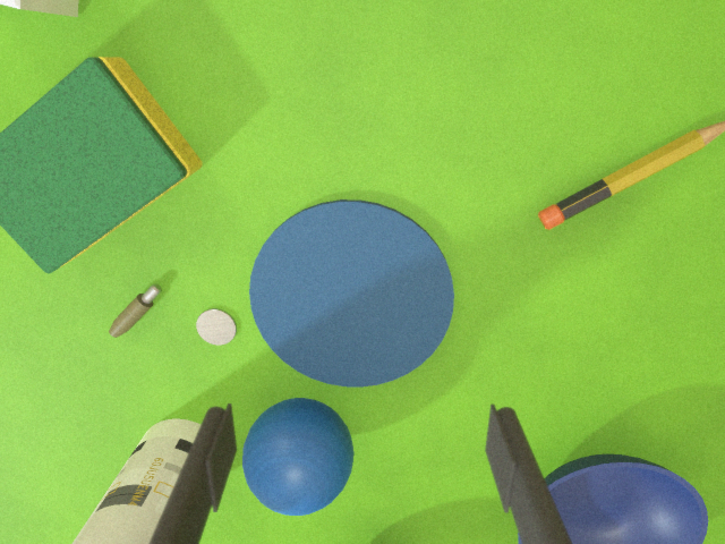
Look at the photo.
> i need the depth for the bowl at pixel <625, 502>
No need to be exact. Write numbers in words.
Twenty-nine centimetres.
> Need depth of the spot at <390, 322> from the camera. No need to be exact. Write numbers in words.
Twenty-six centimetres.
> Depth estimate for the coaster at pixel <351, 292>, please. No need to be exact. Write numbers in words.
Twenty-five centimetres.
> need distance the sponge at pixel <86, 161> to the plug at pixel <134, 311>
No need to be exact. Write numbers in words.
Eight centimetres.
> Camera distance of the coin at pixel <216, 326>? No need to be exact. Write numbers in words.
Twenty-six centimetres.
